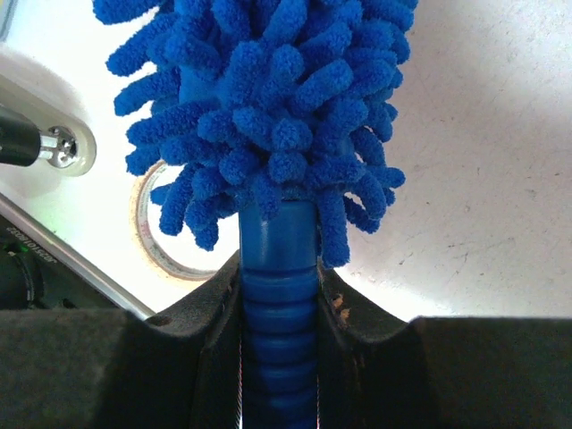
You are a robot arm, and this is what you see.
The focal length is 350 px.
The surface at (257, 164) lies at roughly 9cm from the camera.
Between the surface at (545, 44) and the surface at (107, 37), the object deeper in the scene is the surface at (107, 37).
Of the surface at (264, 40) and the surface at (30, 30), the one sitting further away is the surface at (30, 30).
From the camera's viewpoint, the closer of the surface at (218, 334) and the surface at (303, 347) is the surface at (218, 334).
